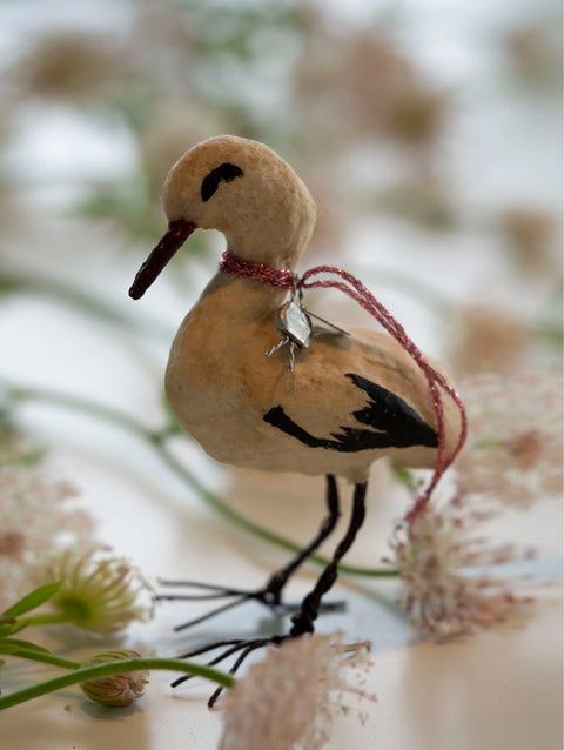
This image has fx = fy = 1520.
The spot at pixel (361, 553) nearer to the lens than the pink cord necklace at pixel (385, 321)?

no

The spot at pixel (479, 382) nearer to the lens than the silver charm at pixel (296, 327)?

no

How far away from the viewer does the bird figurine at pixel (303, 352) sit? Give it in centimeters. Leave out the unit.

28.4

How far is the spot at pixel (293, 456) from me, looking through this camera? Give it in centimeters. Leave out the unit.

28.8

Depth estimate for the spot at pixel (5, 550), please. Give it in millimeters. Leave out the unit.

311

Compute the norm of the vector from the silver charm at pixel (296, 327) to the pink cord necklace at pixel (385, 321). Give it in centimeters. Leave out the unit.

2.5

